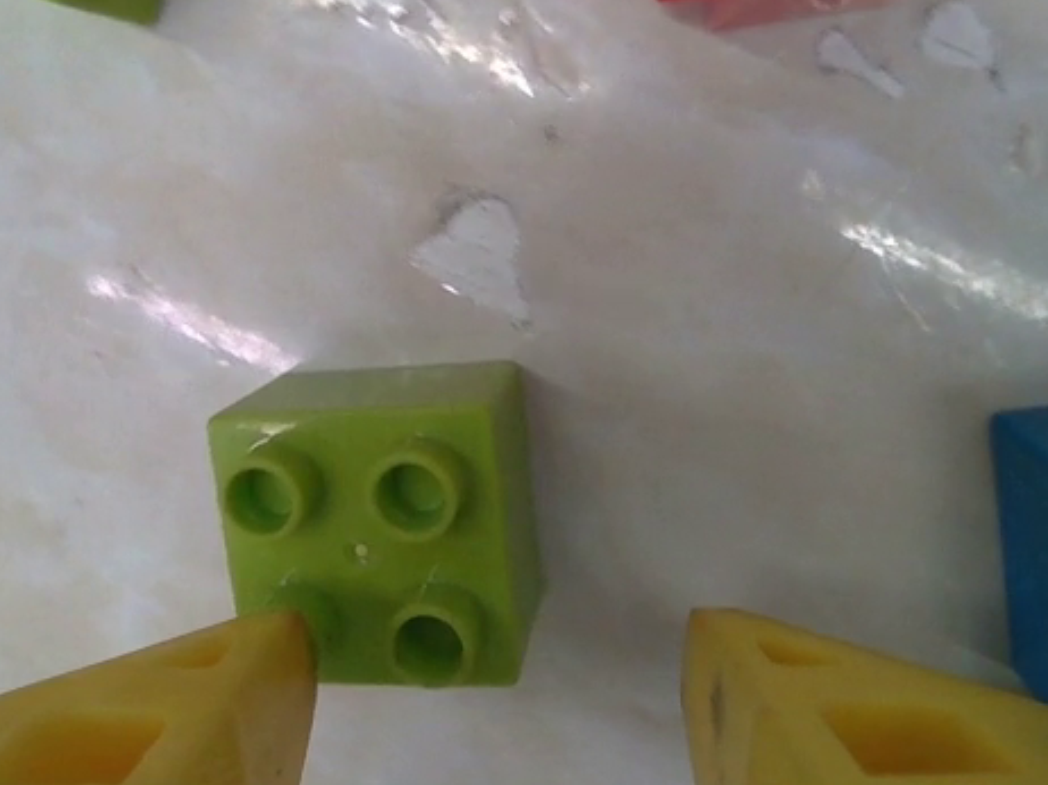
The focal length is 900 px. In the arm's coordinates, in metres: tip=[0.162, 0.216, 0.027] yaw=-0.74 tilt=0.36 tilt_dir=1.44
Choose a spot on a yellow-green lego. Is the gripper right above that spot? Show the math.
Yellow-green lego: at (373, 522)
Spot straight below the gripper: (498, 646)
Error right in the picture: about -0.014 m
Error up in the picture: about 0.013 m
Picture right, in the arm's axes = (cos(yaw), sin(yaw)) = (cos(-0.74), sin(-0.74)) = (0.738, -0.674)
Picture up, in the arm's axes = (-sin(yaw), cos(yaw)) = (0.674, 0.738)
Move = error right * picture right + error up * picture up = -0.014 * (0.738, -0.674) + 0.013 * (0.674, 0.738) = (-0.002, 0.019) m
Goal = tip + move = (0.162, 0.216) + (-0.002, 0.019) = (0.160, 0.235) m
Length of the move = sqrt((-0.002)^2 + 0.019^2) = 0.019 m
Lined up (within 0.02 m)? 0.019 < 0.02, so yes
